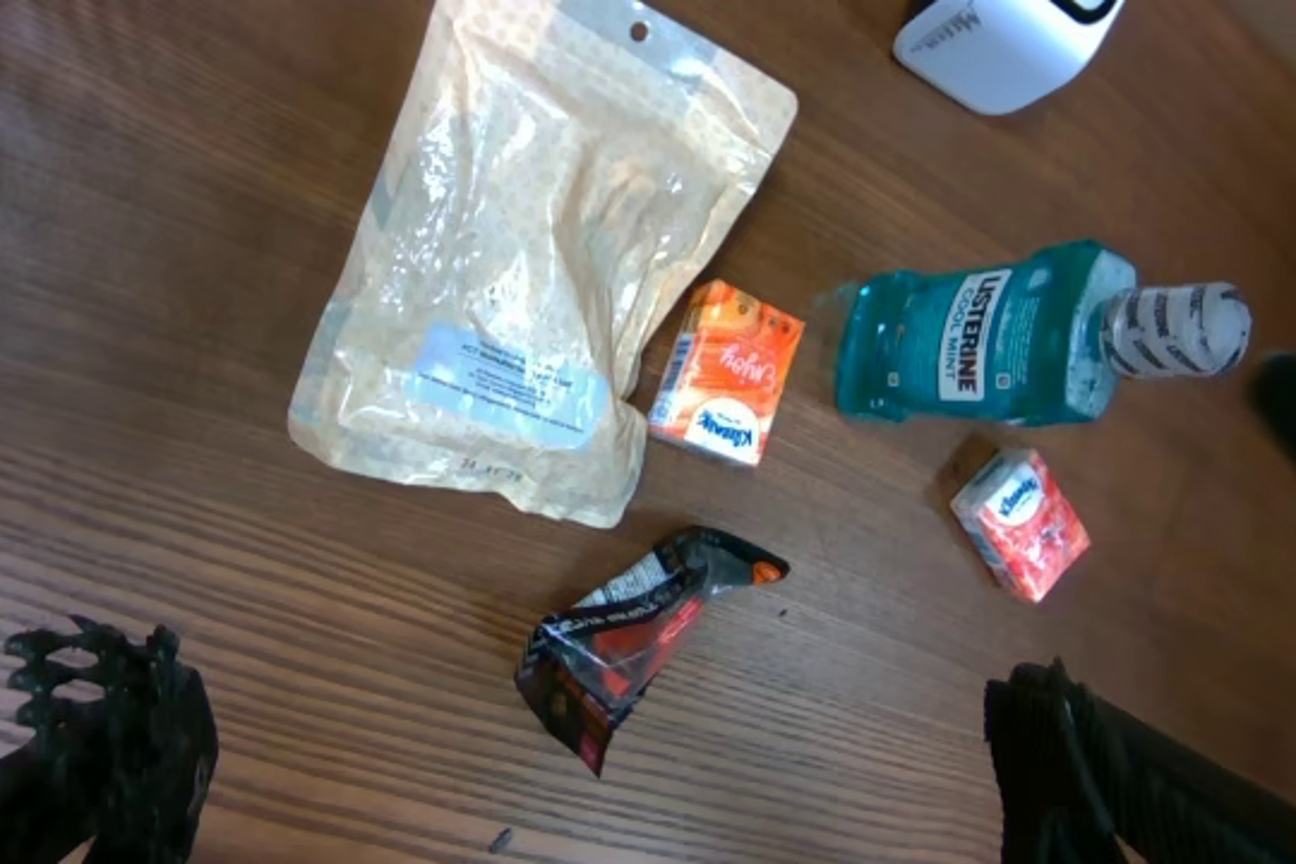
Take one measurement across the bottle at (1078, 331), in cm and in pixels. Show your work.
Real span ~ 17.4 cm
Endpoints: (840, 347), (1249, 320)
Span in the image = sqrt((1249 - 840)**2 + (347 - 320)**2) = 410 px
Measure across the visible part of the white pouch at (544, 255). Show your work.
Real span ~ 13.4 cm
Endpoints: (372, 193), (674, 303)
Span in the image = sqrt((674 - 372)**2 + (303 - 193)**2) = 321 px
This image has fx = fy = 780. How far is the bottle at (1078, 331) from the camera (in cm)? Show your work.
Distance = focal length * real span / span in the image = 780 * 17.4 / 410 = 33.1 cm
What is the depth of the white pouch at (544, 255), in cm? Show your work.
Distance = focal length * real span / span in the image = 780 * 13.4 / 321 = 32.6 cm
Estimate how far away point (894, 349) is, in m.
0.37
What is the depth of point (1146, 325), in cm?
26.3
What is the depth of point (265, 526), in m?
0.31
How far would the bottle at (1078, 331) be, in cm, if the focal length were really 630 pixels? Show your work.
Distance = focal length * real span / span in the image = 630 * 17.4 / 410 = 26.7 cm
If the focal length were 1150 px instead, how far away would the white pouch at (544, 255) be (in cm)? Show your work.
Distance = focal length * real span / span in the image = 1150 * 13.4 / 321 = 48.0 cm
